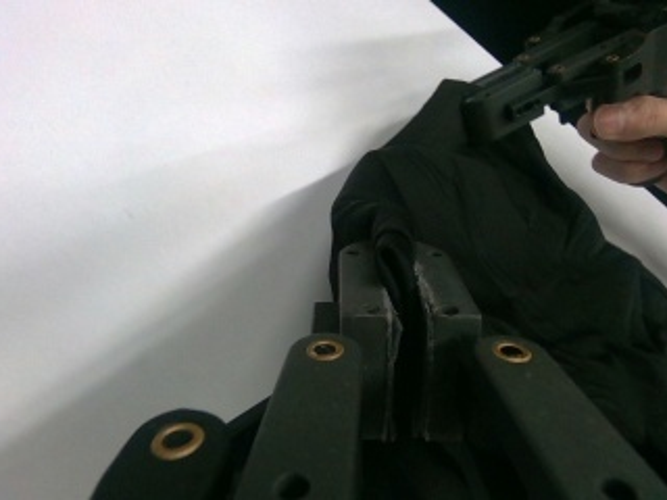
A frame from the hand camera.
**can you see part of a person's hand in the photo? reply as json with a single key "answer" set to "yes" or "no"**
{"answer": "yes"}

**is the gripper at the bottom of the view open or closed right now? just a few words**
closed on something

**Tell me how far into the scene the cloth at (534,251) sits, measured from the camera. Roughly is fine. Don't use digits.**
twenty-three centimetres

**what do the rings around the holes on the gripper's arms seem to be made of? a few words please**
brass-coloured metal

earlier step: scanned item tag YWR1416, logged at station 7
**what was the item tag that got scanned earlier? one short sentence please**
the scanned item tag was YWR1416.

